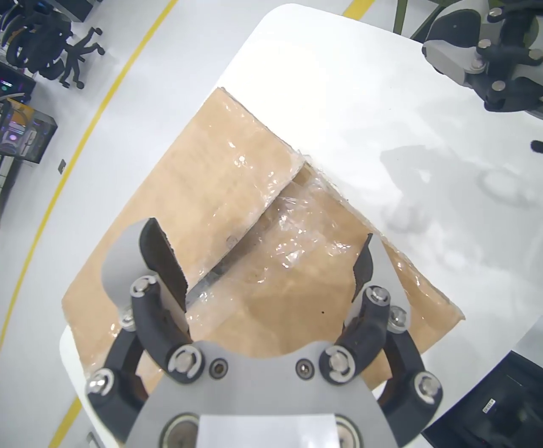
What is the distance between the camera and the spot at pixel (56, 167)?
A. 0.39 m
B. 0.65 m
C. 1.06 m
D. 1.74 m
D
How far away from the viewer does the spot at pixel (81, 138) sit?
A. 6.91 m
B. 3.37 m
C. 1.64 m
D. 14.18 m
C
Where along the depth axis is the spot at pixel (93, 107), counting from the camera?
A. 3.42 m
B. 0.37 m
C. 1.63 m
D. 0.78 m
C
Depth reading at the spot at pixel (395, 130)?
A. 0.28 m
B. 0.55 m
A
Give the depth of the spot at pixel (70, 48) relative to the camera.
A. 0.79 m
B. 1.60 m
B
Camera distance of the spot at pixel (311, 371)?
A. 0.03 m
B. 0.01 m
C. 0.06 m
C
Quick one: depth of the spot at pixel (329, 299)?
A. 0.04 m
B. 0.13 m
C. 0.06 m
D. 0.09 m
B
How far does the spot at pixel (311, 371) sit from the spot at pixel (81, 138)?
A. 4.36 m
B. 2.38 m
B
